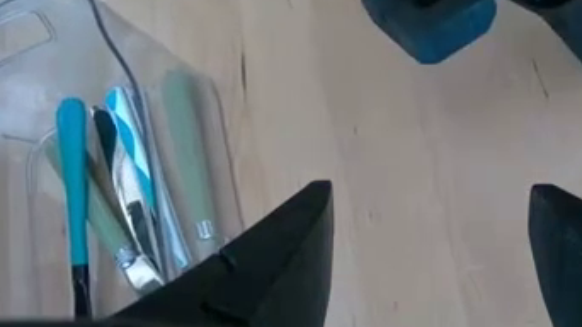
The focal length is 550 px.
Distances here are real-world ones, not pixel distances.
Prompt: Measure the straight-line distance from the spot at (574,177) to the spot at (513,31). Roughly is fine.
Response: 8 cm

Prompt: Are the camera and the spot at (108,41) less than 90 cm apart? Answer yes or no.
Response: yes

Prompt: Is the distance from the camera to the spot at (296,188) smaller than the distance from the camera to the spot at (16,104)? Answer yes or no.
Response: yes

Prompt: depth from camera for the spot at (574,177)
Roughly is fine.
Response: 25 cm

Prompt: distance between the spot at (296,188) and the spot at (34,118)? Roughly is fine.
Response: 21 cm

Prompt: what is distance of the spot at (34,118) to the camera
Roughly is fine.
Response: 41 cm

Prompt: which is nearer, the spot at (82,210) or the spot at (513,31)
Response: the spot at (513,31)

